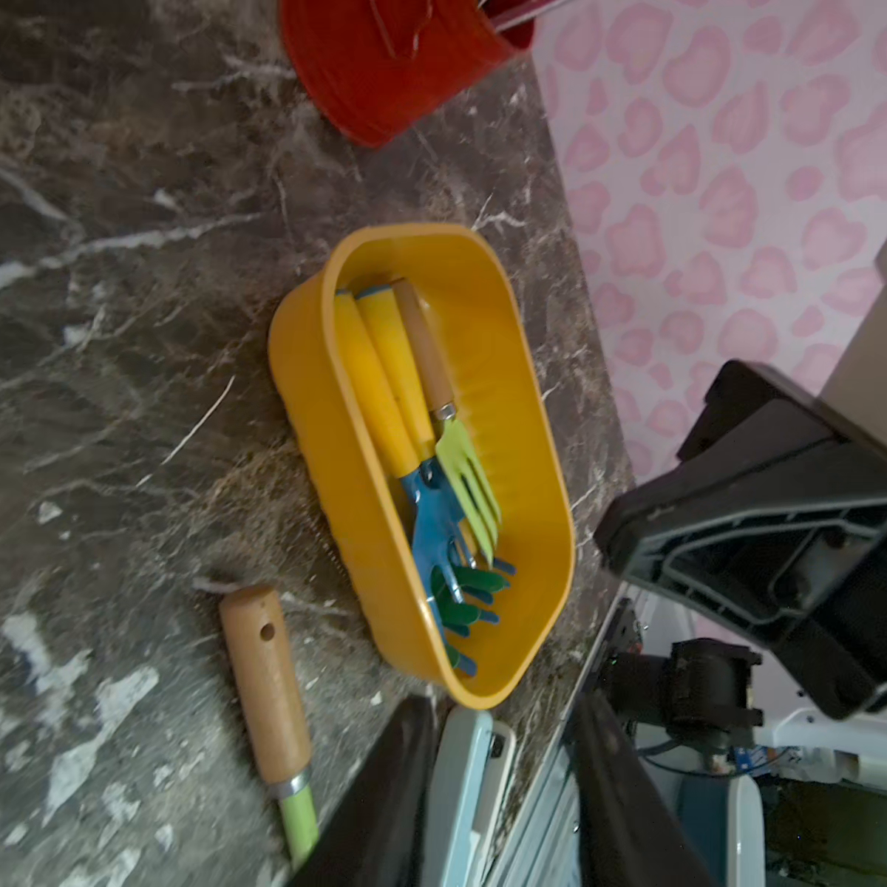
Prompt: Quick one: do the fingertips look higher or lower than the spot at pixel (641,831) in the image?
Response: higher

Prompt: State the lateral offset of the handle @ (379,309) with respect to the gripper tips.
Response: 7 cm to the left

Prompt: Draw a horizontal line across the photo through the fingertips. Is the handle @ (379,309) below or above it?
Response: above

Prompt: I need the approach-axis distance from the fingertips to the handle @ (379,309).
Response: 23 cm

